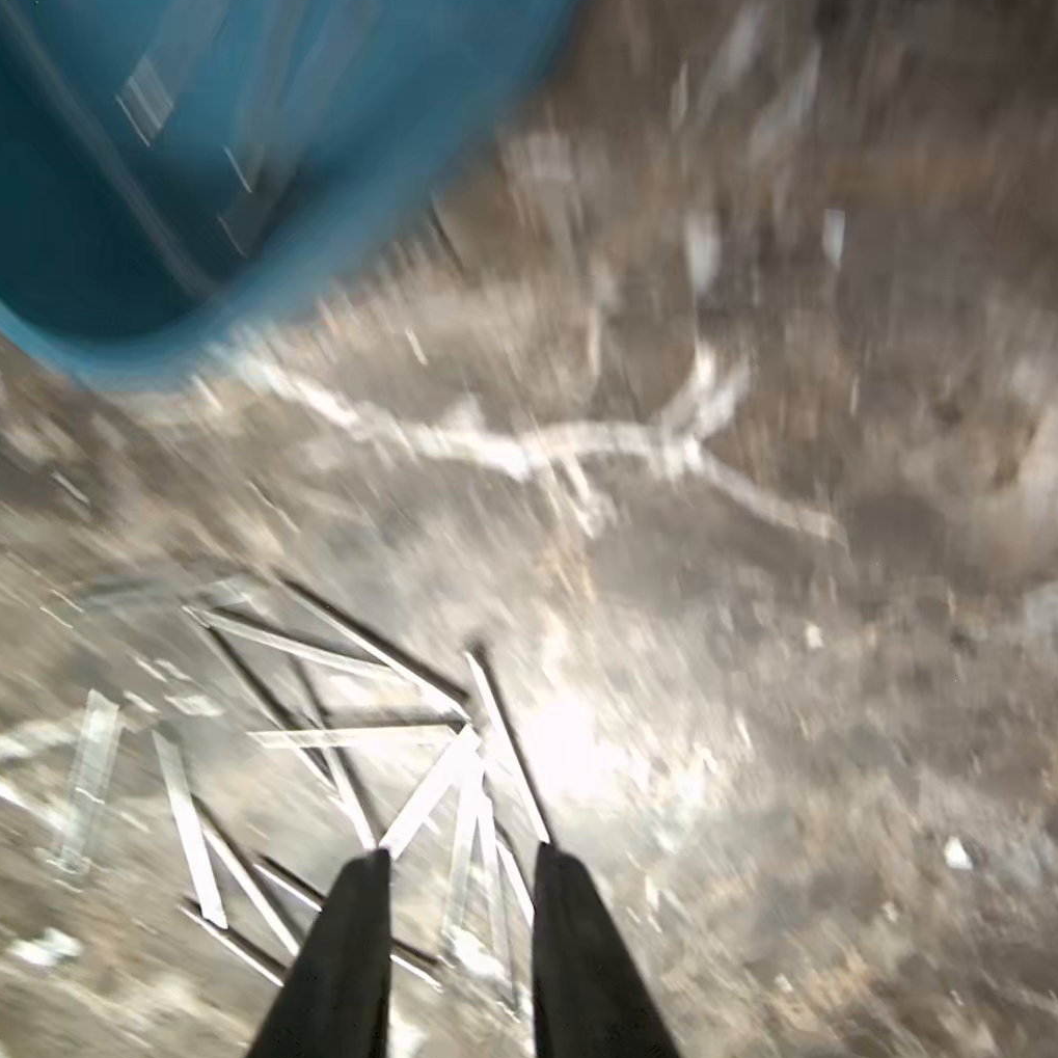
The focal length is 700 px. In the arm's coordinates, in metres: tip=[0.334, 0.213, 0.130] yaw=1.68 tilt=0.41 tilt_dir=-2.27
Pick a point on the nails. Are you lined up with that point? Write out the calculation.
Nails: pixel (349, 739)
Where the gripper would land: (570, 600)
Error right in the picture ≈ -0.070 m
Error up in the picture ≈ -0.051 m
Picture right, in the arm's axes = (cos(yaw), sin(yaw)) = (cos(1.68), sin(1.68)) = (-0.109, 0.994)
Picture up, in the arm's axes = (-sin(yaw), cos(yaw)) = (-0.994, -0.109)
Move = error right * picture right + error up * picture up = -0.070 * (-0.109, 0.994) + (-0.051) * (-0.994, -0.109) = (0.058, -0.064) m
Target = tip + move = (0.334, 0.213) + (0.058, -0.064) = (0.392, 0.149) m
Length of the move = sqrt(0.058^2 + (-0.064)^2) = 0.086 m
Lined up (within 0.02 m)? 0.086 >= 0.02, so no
